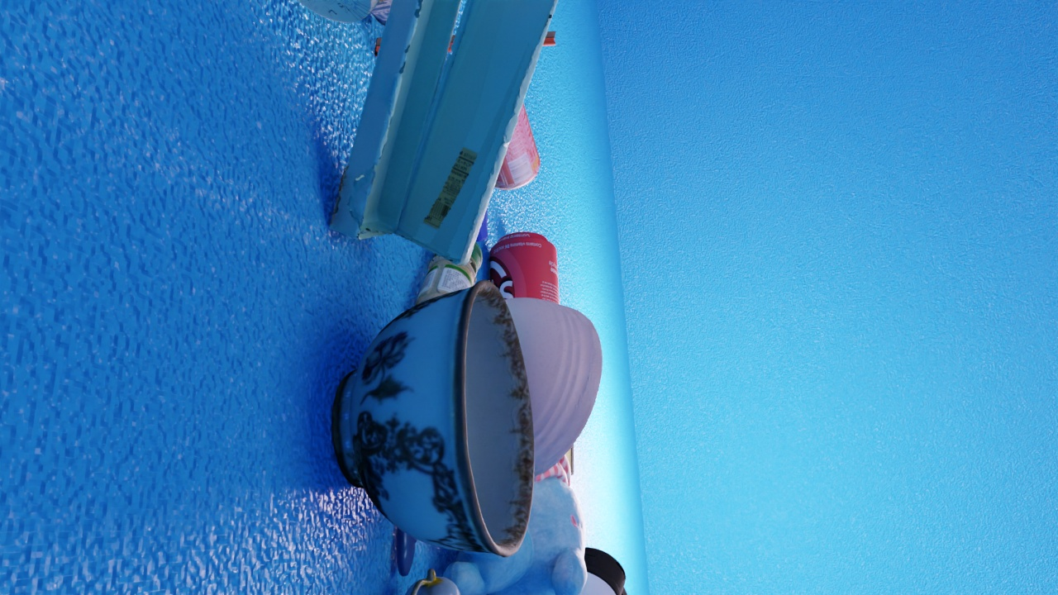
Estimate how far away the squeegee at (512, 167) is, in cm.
69.2
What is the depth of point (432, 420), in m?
0.41
